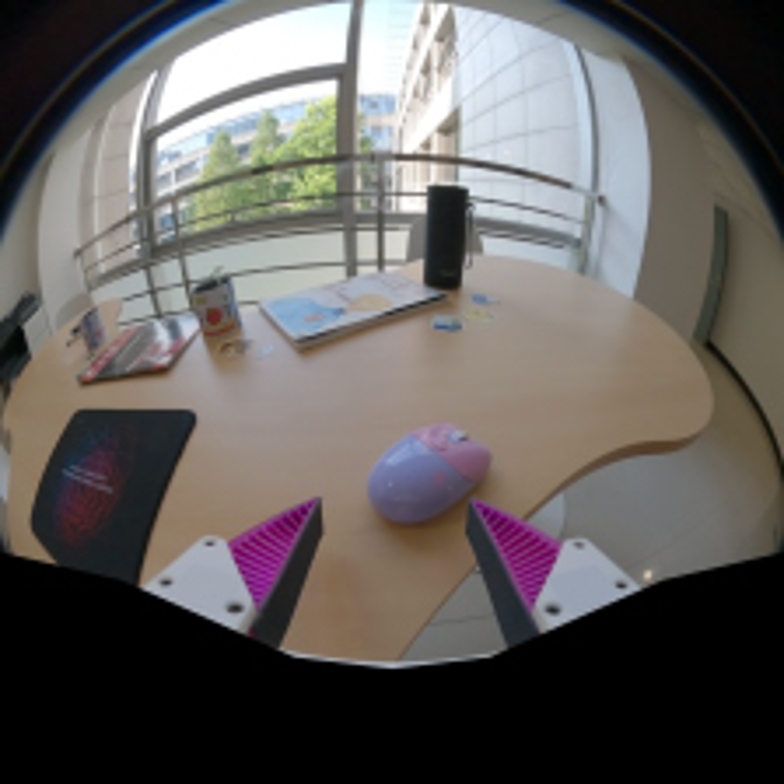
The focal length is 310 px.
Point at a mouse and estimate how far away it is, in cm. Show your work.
Pixel: (432, 467)
Opposite edges: (396, 443), (453, 500)
Span in pixels = √((453 - 396)² + (500 - 443)²) = 81 px
Physical span ≈ 5.8 cm
Depth = focal length · physical span / span in pixels = 310 · 5.8 / 81 = 22.2 cm
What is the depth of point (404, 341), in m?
0.409
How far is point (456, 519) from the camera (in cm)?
20.7
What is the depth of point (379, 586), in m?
0.167
